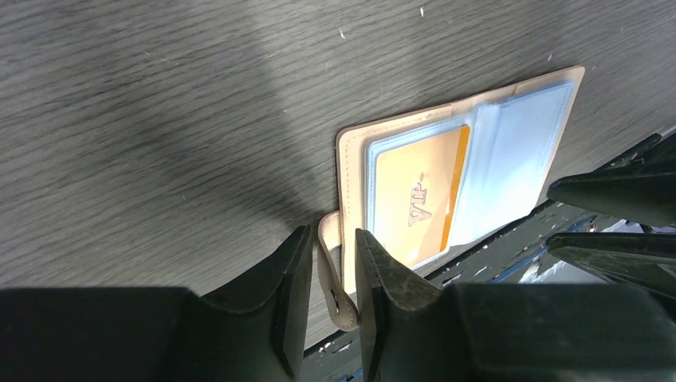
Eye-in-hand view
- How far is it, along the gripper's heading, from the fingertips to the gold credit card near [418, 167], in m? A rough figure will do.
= 0.03
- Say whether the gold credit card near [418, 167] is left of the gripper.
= no
